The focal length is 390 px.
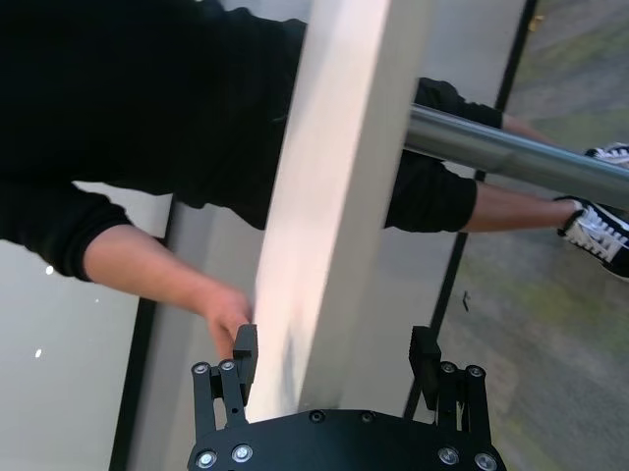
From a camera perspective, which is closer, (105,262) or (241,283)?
(105,262)

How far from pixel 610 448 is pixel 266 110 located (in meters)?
0.926

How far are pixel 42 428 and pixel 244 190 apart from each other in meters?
1.152

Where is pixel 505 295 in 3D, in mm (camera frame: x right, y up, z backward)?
(576, -166, -1129)

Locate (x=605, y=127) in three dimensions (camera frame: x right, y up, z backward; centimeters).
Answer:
(71.2, 27.1, -92.0)

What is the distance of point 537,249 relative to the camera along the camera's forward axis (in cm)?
104.8

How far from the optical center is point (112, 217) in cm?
54.2

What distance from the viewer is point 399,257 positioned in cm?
136.7

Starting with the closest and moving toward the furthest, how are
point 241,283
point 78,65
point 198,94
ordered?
point 78,65 → point 198,94 → point 241,283

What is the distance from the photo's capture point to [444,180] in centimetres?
74.1

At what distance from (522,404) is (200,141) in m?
1.005

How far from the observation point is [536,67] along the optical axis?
1198 mm

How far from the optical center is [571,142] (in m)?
1.011

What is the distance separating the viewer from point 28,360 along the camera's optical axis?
117.8 cm

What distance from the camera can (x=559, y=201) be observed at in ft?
2.820

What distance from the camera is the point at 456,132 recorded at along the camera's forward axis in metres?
0.235

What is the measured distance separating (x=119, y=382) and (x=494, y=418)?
1.154 meters

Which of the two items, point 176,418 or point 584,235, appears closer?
point 584,235

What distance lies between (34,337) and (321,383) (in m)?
1.344

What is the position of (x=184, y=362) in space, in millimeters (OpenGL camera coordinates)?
(-419, -411, -1280)

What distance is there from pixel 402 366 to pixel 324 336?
4.649 feet

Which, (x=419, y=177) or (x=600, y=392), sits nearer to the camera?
(x=419, y=177)

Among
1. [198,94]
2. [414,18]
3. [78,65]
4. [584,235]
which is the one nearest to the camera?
[414,18]
